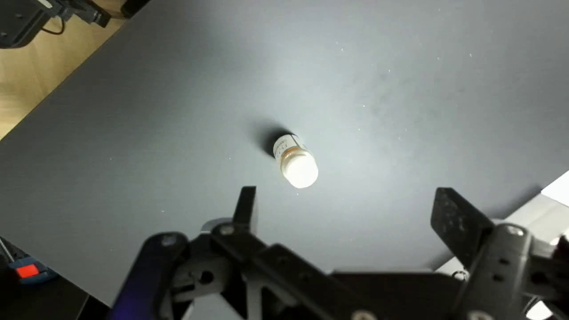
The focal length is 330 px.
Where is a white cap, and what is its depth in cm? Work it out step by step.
Pixel: (299, 166)
Edge pixels: (289, 156), (313, 183)
Apparent size = √((313 - 289)² + (183 - 156)²) = 36 px
Physical size ≈ 4.7 cm
Depth = focal length · physical size / apparent size = 330 · 4.7 / 36 = 43.1 cm
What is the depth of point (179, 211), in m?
0.533
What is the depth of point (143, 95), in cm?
46.2
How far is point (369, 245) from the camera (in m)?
0.626
